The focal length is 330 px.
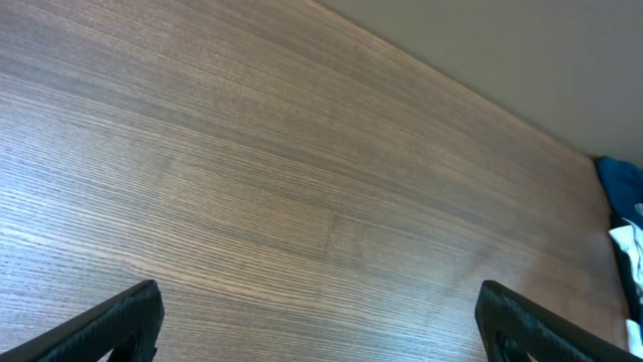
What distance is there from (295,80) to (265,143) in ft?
0.303

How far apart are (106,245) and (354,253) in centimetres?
21.6

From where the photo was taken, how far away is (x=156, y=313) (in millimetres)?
93

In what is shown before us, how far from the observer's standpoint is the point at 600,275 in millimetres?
511

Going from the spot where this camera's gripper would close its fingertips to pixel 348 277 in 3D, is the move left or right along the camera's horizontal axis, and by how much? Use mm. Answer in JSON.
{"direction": "right", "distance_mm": 27}

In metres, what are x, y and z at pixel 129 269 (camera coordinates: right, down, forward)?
(-0.146, 0.067, 0.245)

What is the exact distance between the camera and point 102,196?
254 mm

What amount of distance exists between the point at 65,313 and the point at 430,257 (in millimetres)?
338

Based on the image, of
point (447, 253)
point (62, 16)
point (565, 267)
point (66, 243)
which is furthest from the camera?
point (565, 267)

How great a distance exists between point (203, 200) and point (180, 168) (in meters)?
0.035

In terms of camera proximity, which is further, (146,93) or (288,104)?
(288,104)

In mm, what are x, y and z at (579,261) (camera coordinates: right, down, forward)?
(398, 124, 498)

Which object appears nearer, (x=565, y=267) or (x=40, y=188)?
(x=40, y=188)

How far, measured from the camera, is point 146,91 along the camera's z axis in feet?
0.973

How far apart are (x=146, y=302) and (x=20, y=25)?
0.319 metres

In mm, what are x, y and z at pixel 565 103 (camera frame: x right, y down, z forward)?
(389, -126, 516)

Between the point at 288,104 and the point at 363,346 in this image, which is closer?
the point at 363,346

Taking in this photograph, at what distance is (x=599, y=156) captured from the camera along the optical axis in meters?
0.622

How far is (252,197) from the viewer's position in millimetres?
307

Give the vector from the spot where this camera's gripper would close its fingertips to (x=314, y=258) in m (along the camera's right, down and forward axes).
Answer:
(-0.006, 0.040, 0.218)

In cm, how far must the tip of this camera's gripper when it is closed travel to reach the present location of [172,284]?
20.3

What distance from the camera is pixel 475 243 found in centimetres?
41.4

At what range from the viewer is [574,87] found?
0.486 meters

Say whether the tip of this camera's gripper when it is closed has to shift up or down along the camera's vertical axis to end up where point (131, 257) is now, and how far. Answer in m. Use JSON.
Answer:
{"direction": "down", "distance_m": 0.025}

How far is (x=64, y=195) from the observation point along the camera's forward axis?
0.799 feet

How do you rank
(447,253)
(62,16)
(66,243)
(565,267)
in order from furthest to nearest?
1. (565,267)
2. (447,253)
3. (62,16)
4. (66,243)

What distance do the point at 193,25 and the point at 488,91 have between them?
445 millimetres
